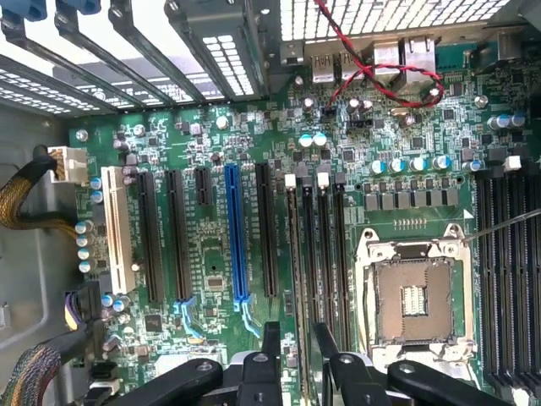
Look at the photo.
1. The empty processor socket located at (414, 296) is how far from the camera? Reply in plain English.
The empty processor socket located at (414, 296) lies at roughly 22.4cm from the camera.
2. If I'm looking through this camera, how far away is pixel (259, 194)? Reply in plain English.
Looking through the camera, pixel (259, 194) is about 22.1cm away.
3. Please determine how far apart pixel (122, 80) and the empty processor socket located at (414, 296) are. Reply in plain English.
The actual distance between pixel (122, 80) and the empty processor socket located at (414, 296) is close to 22.3cm.
4. Does pixel (122, 80) appear deeper in the image than pixel (144, 30)? (yes/no)
Yes.
5. If you measured from the camera, how much farther would pixel (74, 302) be than pixel (409, 29)? Reply in plain English.
Pixel (74, 302) is more remote from the camera than pixel (409, 29) by 2.9cm.
6. I want to know how far pixel (378, 74) is from the camera. Reply in plain English.
From the viewpoint of this photo, pixel (378, 74) is 19.2cm away.
7. Judging from the image, how far is pixel (144, 30) from pixel (259, 194)? Reply in plain English.
The distance from pixel (144, 30) to pixel (259, 194) is 12.0cm.
8. Estimate the distance that separates pixel (409, 29) and pixel (74, 302). Reply in plain English.
The estimated distance from pixel (74, 302) to pixel (409, 29) is 25.7cm.
